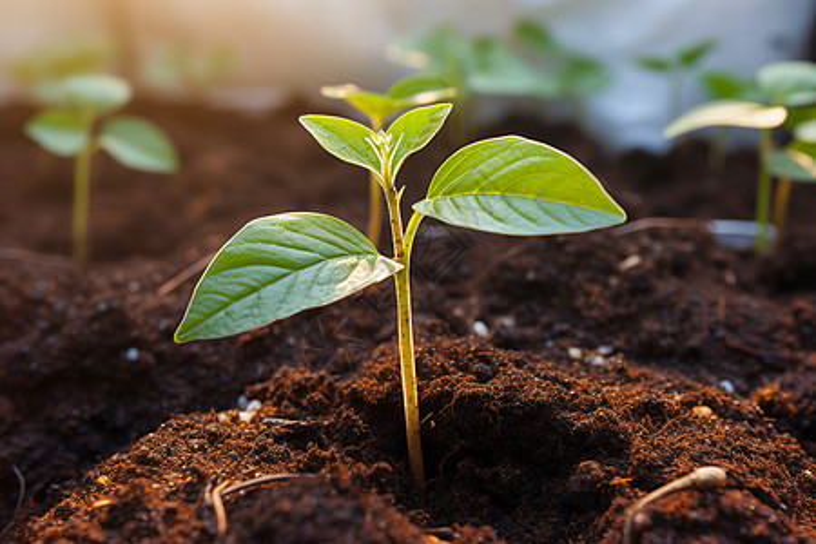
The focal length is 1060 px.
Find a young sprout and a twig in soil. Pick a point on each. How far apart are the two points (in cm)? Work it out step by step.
Young sprout: pixel (354, 263), depth: about 26.1 cm
Twig in soil: pixel (242, 486), depth: about 27.4 cm
Gap across the image: about 6.5 cm
Depth gap = 27.4 - 26.1 = 1.3 cm
Straight-line distance = sqrt(gap across the image^2 + depth gap^2) = sqrt(6.5^2 + 1.3^2) = 6.6 cm
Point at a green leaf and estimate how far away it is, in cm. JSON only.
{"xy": [280, 274], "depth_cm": 25.4}
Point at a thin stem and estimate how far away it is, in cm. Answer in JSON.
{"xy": [405, 334], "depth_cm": 28.1}
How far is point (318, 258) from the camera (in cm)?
26.0
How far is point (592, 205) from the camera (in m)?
0.251
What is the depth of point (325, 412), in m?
0.327
